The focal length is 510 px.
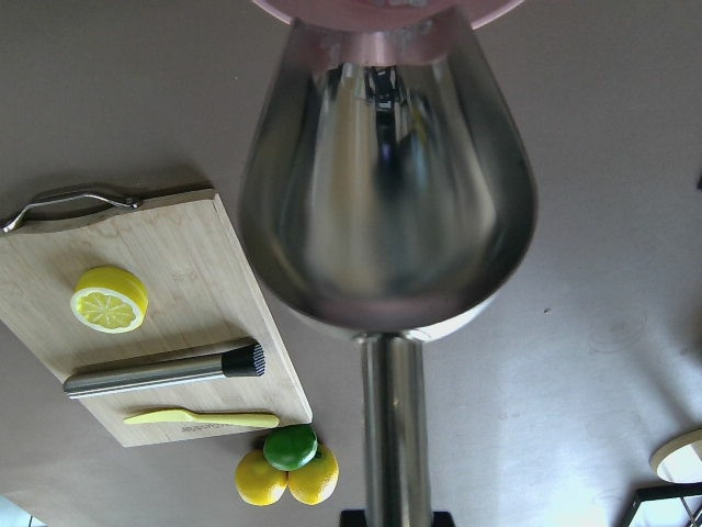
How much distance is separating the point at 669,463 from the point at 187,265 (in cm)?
71.0

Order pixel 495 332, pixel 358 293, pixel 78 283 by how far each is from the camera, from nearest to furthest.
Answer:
pixel 358 293 < pixel 78 283 < pixel 495 332

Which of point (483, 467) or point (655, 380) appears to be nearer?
point (655, 380)

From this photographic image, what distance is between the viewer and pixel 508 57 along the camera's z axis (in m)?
0.340

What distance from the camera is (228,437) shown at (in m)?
0.643

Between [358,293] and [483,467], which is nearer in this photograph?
[358,293]

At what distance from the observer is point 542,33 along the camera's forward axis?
330mm

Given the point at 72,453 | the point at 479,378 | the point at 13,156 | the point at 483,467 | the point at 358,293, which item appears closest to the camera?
the point at 358,293

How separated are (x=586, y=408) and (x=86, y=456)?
2.119 ft

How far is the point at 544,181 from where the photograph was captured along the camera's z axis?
0.405m

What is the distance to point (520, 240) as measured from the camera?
138mm

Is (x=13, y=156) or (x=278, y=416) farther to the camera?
(x=278, y=416)

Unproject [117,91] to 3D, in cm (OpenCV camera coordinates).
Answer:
(-15.9, -11.6, 34.4)

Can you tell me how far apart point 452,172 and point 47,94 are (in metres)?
0.327

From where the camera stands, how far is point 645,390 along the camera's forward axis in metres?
0.611

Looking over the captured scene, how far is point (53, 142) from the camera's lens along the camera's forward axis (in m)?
0.367

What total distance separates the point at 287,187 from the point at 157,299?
35.4 centimetres

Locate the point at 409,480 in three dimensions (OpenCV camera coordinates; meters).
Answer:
(0.012, 0.046, 0.106)

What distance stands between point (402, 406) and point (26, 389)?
59.6 cm

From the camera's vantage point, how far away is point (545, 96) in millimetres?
358

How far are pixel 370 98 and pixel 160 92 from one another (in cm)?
25.5

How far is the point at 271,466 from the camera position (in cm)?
62.4

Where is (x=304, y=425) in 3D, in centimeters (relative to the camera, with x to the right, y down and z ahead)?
(-5.7, 19.6, 60.7)
